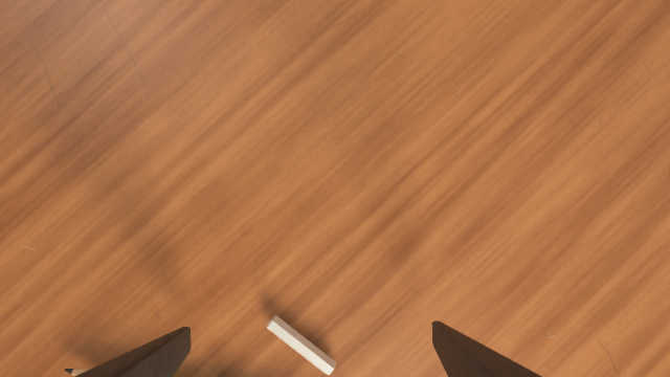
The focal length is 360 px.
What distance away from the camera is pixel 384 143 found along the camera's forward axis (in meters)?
0.149

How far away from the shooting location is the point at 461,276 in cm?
14.9

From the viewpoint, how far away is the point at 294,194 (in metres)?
0.148

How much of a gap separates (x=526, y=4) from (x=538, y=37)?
0.014 meters

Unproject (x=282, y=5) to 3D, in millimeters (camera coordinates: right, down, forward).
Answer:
(-22, -75, 149)

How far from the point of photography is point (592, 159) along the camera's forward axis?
151 millimetres

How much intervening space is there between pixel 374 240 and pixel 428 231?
2.3 centimetres

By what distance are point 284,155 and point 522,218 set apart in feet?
0.333

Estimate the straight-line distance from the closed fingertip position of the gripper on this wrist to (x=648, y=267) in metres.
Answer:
0.141

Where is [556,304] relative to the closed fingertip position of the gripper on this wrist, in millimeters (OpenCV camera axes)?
(100, -8, 12)

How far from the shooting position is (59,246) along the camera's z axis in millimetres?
146

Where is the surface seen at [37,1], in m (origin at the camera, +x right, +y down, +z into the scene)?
(-0.120, -0.075, 0.147)

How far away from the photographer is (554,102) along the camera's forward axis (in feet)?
0.495

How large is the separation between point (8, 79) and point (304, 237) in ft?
0.441

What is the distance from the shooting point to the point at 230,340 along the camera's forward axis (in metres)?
0.147

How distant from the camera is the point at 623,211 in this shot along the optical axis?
151mm

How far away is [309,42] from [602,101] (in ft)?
0.407

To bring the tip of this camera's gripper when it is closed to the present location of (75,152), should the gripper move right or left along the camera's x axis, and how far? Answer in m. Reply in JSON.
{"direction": "left", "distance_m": 0.095}

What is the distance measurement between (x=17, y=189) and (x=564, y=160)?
223 millimetres

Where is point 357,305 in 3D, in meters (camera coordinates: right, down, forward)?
(0.009, 0.048, 0.148)

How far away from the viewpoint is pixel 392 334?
0.148 m
